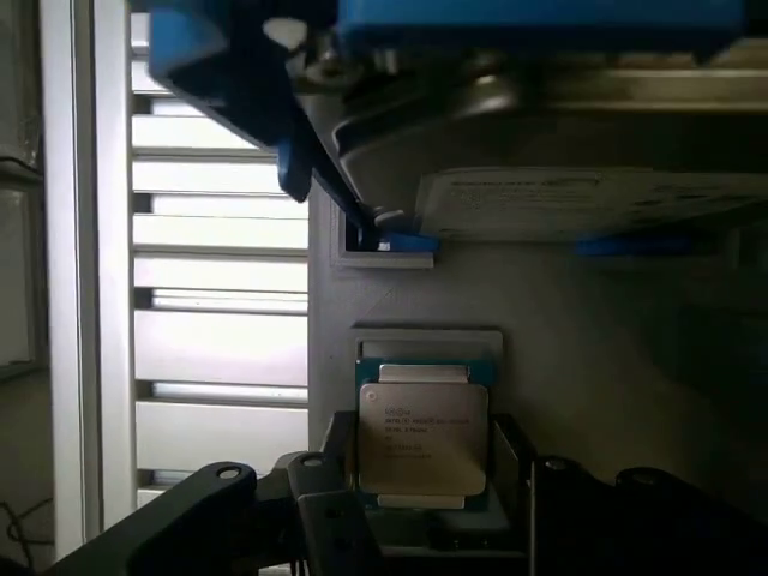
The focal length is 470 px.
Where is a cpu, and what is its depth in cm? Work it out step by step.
Location: (421, 437)
Edges: (420, 508), (425, 365)
Apparent span = √((425 - 420)² + (508 - 365)²) = 143 px
Physical span ≈ 4.2 cm
Depth = focal length · physical span / apparent span = 470 · 4.2 / 143 = 13.8 cm
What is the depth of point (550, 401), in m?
0.187
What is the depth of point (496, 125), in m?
0.045
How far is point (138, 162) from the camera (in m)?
0.195
